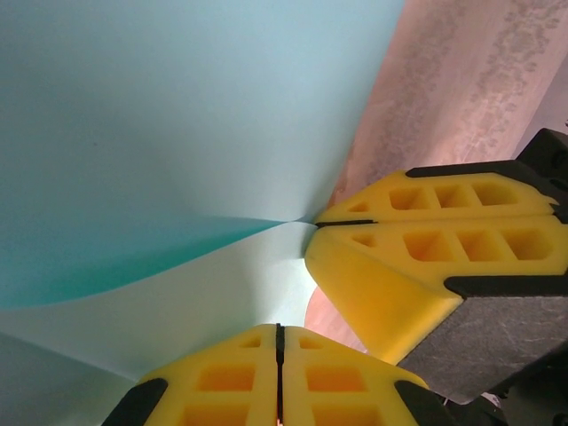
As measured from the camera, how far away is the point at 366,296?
9.2 cm

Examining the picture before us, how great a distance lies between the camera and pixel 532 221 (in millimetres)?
90

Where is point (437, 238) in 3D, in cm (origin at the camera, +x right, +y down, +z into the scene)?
(4.2, 0.6, 9.2)

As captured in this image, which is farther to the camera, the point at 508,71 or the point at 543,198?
the point at 508,71

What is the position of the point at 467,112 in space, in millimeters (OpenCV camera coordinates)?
(106, -58, 194)

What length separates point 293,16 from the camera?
65 mm

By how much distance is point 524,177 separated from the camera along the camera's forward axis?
0.105 meters

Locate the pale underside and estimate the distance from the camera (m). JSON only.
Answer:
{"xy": [205, 303], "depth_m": 0.085}

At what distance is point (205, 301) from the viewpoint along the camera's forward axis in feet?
0.279

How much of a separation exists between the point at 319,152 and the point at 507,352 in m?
0.070

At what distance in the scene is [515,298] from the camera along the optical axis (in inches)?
2.91

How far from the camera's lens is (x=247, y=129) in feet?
0.229

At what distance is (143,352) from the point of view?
0.076 meters

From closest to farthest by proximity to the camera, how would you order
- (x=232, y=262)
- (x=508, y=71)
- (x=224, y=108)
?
(x=224, y=108)
(x=232, y=262)
(x=508, y=71)

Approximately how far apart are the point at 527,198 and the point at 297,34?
3.11 inches

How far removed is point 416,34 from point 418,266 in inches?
2.84

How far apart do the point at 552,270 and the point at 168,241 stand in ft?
0.276
